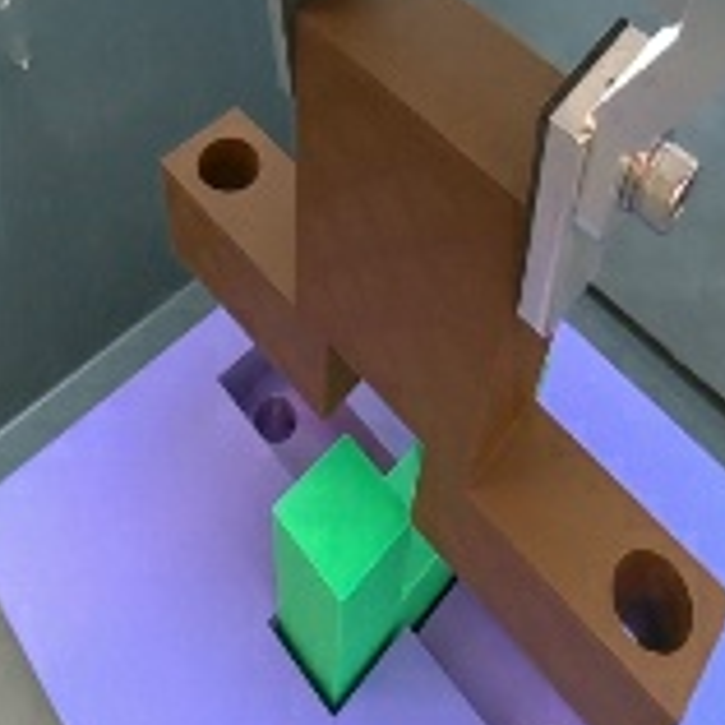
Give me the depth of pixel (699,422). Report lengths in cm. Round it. roughly 37 cm
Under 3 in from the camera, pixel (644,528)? nope
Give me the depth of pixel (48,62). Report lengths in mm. roughly 308 mm
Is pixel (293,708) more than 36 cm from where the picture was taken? nope
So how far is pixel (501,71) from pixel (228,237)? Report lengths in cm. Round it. roughly 10 cm
